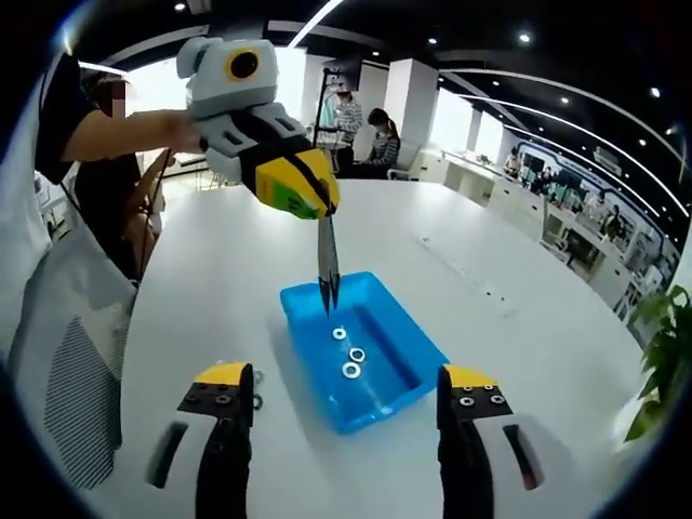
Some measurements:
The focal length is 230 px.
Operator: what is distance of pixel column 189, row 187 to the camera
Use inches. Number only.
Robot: 104.4
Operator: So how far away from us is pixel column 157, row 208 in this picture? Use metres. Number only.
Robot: 0.765
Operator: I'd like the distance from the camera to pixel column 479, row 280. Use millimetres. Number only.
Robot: 413
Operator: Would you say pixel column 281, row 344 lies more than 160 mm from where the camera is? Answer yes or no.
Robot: yes
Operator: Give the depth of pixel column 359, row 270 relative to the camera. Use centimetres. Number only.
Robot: 39.0
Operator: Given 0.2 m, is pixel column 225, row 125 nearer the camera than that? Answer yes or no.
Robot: yes
